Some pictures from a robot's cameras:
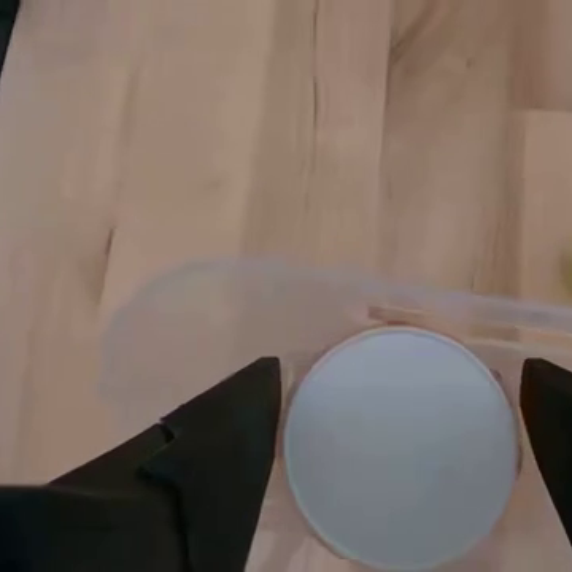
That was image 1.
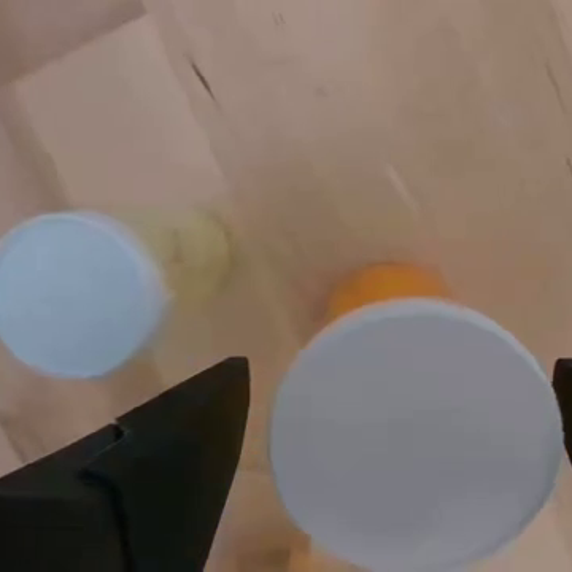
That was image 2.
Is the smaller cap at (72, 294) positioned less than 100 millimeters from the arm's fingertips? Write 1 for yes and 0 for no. 1
